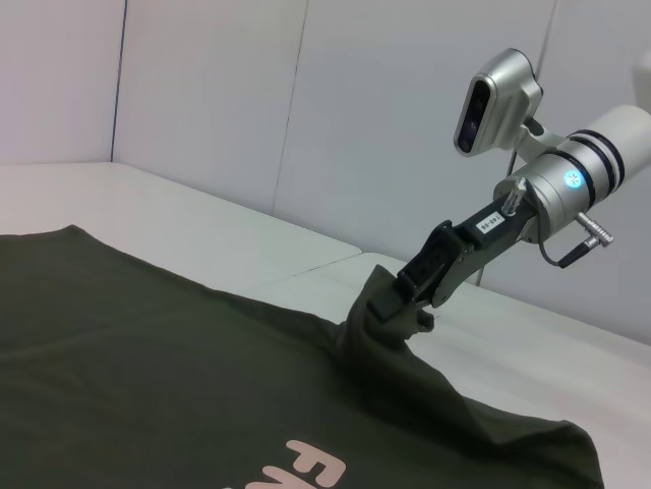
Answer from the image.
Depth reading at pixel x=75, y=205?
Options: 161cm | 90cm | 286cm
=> 90cm
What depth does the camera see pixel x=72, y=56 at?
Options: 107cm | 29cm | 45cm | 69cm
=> 107cm
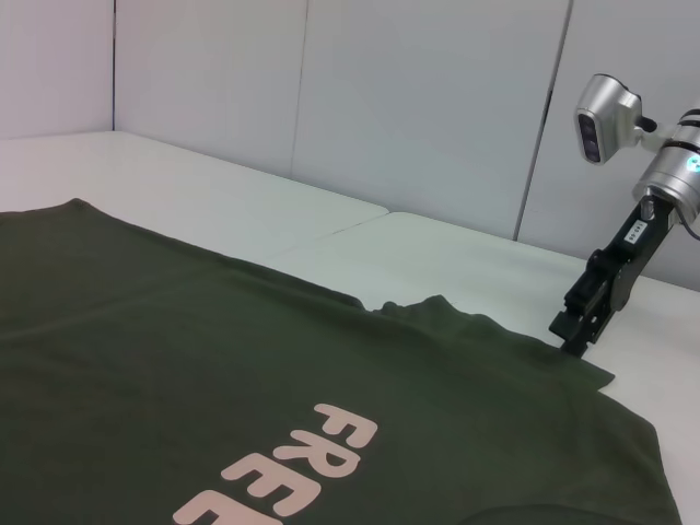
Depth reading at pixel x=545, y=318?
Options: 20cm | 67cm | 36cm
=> 67cm
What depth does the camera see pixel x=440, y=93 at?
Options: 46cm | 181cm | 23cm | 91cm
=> 91cm
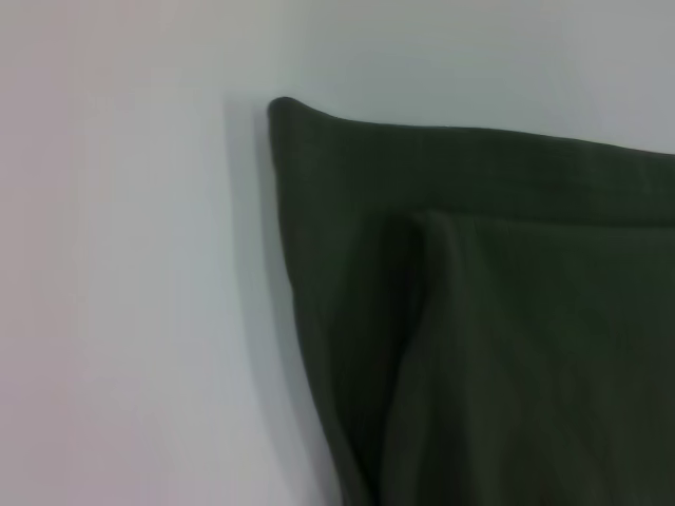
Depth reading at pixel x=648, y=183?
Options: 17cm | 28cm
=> 28cm
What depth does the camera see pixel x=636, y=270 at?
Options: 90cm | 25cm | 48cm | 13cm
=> 25cm
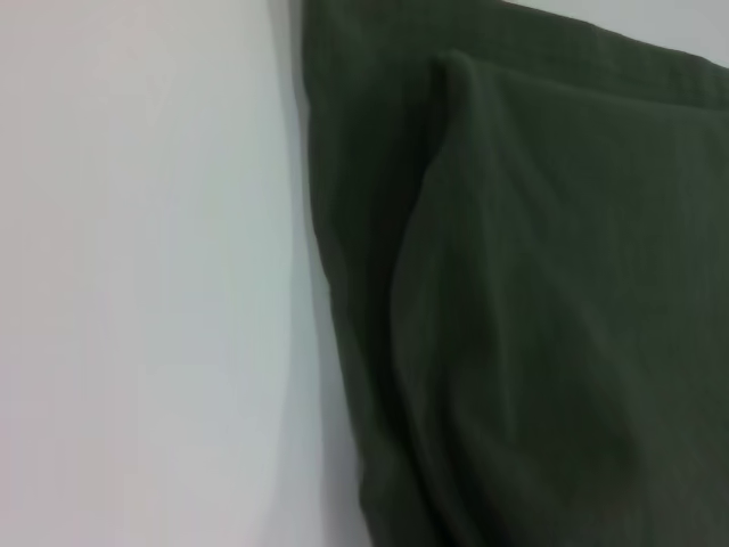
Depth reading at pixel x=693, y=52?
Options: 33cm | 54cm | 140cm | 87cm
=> 33cm
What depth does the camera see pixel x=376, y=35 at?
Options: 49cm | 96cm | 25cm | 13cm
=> 25cm
